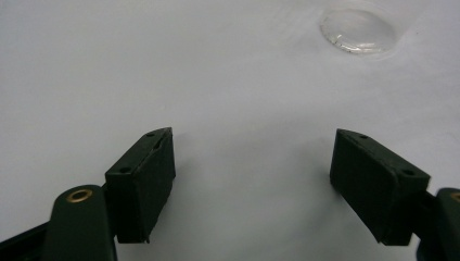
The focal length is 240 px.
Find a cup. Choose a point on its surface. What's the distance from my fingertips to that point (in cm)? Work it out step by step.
Where the fingertips would meet: pixel (250, 146), depth ≈ 11.4 cm
Cup: pixel (365, 25), depth ≈ 15.8 cm
Ahead = object depth - fingertip depth = 15.8 - 11.4 = 4.4 cm
Right of the fingertips ≈ 8.2 cm
Down from the fingertips ≈ -7.9 cm
Straight-line distance = √(ahead² + right² + down²) = √(4.4² + 8.2² + (-7.9)²) = 12.2 cm
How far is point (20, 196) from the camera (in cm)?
10.4
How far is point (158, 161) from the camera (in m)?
0.078
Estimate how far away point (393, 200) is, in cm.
6.4
